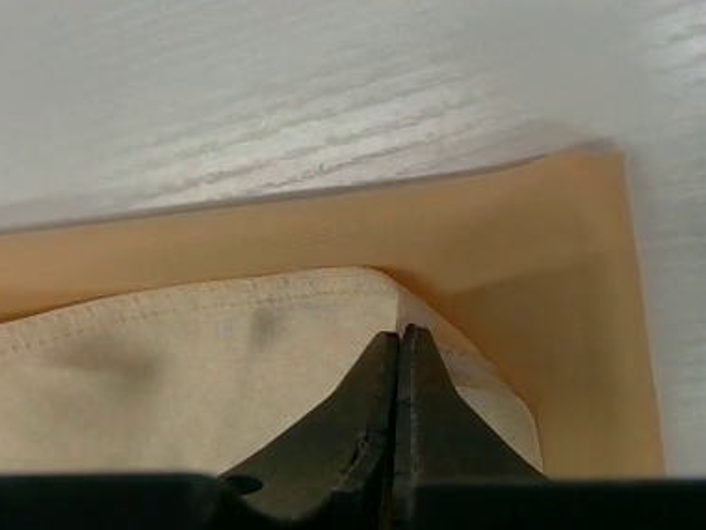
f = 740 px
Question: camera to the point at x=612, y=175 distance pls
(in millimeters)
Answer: 149 mm from the camera.

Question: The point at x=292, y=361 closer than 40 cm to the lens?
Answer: Yes.

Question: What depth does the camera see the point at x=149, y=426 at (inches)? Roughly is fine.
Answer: Close to 8 in.

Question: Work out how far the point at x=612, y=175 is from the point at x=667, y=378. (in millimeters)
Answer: Estimated: 47 mm.

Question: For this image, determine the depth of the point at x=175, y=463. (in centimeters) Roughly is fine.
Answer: Roughly 20 cm.

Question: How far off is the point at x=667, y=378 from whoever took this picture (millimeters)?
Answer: The camera is 156 mm from the point at x=667, y=378.

